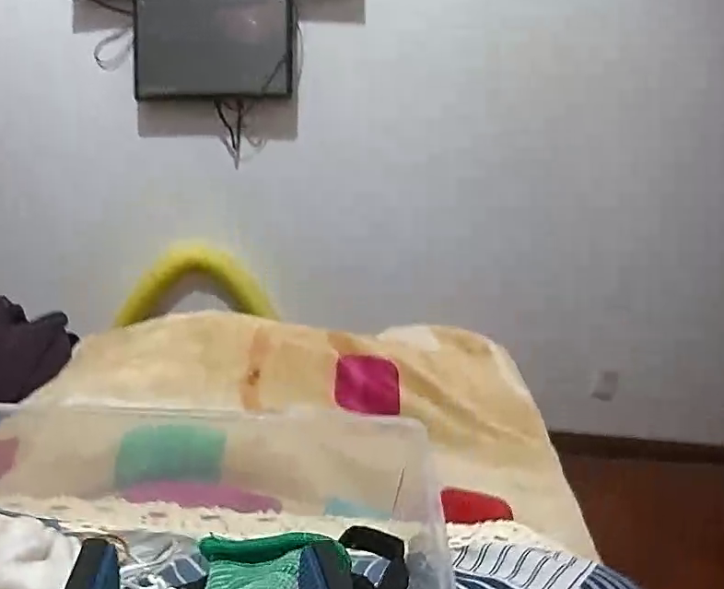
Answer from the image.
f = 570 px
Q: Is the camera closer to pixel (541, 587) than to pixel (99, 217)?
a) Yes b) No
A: a) Yes
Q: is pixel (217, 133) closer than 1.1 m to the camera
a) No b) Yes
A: a) No
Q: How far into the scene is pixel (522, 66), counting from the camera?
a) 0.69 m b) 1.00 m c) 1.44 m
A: c) 1.44 m
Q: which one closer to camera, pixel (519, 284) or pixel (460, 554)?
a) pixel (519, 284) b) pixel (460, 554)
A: b) pixel (460, 554)
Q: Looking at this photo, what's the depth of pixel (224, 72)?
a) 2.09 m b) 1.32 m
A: b) 1.32 m
